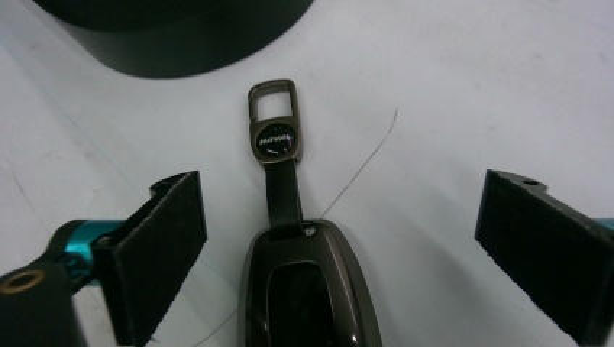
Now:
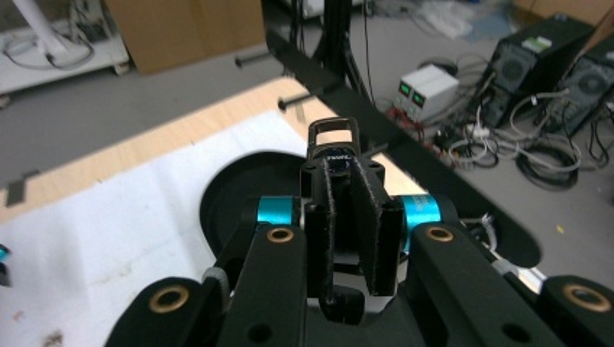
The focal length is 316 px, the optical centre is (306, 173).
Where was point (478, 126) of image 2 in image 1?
out of view
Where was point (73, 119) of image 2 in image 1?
out of view
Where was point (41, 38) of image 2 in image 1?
out of view
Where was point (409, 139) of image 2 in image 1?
moved
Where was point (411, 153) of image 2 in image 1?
out of view
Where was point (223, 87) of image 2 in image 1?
out of view
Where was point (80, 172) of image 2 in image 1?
out of view
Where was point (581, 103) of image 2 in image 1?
out of view
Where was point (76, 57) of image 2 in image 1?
out of view
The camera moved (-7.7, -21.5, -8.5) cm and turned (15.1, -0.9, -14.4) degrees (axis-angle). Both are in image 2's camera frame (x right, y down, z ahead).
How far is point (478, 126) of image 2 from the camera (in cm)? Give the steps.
Match in image 1: out of view, so can't triangulate
Depth ≈ 131.5 cm
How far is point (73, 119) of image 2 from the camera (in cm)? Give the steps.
Match in image 1: out of view, so can't triangulate
Depth ≈ 144.3 cm
